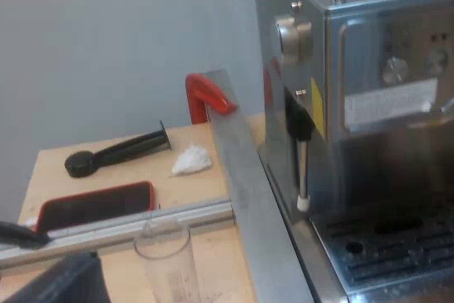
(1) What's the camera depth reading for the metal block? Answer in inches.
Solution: approx. 23.2 in
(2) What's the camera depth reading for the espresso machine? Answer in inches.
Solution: approx. 14.6 in
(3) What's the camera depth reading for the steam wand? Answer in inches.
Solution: approx. 19.7 in
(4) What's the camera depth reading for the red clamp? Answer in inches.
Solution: approx. 31.4 in
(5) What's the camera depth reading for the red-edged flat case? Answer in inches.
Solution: approx. 26.3 in
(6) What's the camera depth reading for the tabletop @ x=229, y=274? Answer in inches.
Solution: approx. 22.5 in
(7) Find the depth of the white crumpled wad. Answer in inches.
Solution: approx. 28.7 in
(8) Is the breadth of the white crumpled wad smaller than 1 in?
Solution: no
